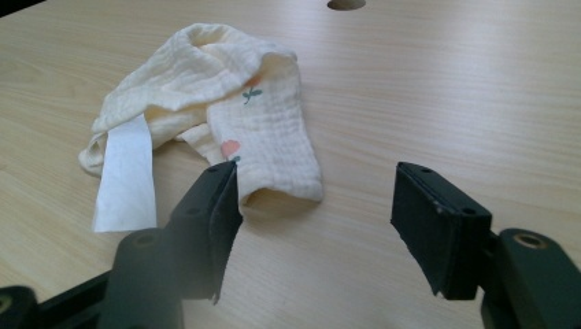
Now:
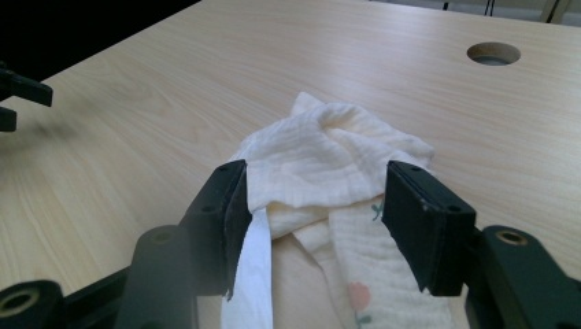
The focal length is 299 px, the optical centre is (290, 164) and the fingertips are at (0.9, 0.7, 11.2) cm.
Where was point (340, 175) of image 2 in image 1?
[214, 80]
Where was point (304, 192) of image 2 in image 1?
[182, 97]
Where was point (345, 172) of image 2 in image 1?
[219, 76]
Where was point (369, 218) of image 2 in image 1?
[242, 104]
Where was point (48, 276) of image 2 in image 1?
out of view
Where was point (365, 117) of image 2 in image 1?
[232, 32]
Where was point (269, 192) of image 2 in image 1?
[146, 102]
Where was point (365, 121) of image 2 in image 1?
[232, 36]
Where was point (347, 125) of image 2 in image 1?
[217, 42]
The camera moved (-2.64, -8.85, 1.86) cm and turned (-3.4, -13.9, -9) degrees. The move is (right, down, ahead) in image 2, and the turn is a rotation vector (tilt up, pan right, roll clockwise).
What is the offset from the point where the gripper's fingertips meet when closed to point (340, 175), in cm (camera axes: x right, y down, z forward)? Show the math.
Match in image 1: (214, 80)
Lens distortion: small
Without the rotation = (214, 80) rotated by (3.4, 13.9, 9) degrees = (302, 58)
Disparity in y = 58 - 175 = -117 px
Pixels from centre = 58 - 164 = -106 px
Depth = (focal length × move down - pixels from centre × move ahead) / disparity = (299 × (-8.85) - (-106) × 1.86) / (-117) = (-2646.15 - (-197.16)) / (-117) = -2448.99 / (-117) = 20.9 cm
Right of the camera = (x - centre x) × depth / focal length = (340 - 290) × 20.9 / 299 = 3.5 cm
Down from the camera = (y - centre y) × depth / focal length = (175 - 164) × 20.9 / 299 = 0.8 cm
From the fingertips = (right, down, depth) - fingertips = (3.5, 0.8, 20.9) - (0.9, 0.7, 11.2) = (2.6, 0.1, 9.7) cm
Is that point where the fingertips would close? no
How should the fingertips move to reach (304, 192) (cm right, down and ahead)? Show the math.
Match in image 1: (182, 97)
Lens distortion: small
Without the rotation = (182, 97) rotated by (3.4, 13.9, 9) degrees = (270, 72)
Disparity in y = 72 - 192 = -120 px
Pixels from centre = 72 - 164 = -92 px
Depth = (focal length × move down - pixels from centre × move ahead) / disparity = (299 × (-8.85) - (-92) × 1.86) / (-120) = (-2646.15 - (-171.12)) / (-120) = -2475.03 / (-120) = 20.6 cm
Right of the camera = (x - centre x) × depth / focal length = (304 - 290) × 20.6 / 299 = 1.0 cm
Down from the camera = (y - centre y) × depth / focal length = (192 - 164) × 20.6 / 299 = 1.9 cm
From the fingertips = (right, down, depth) - fingertips = (1.0, 1.9, 20.6) - (0.9, 0.7, 11.2) = (0.1, 1.2, 9.4) cm
Is that point where the fingertips would close? no
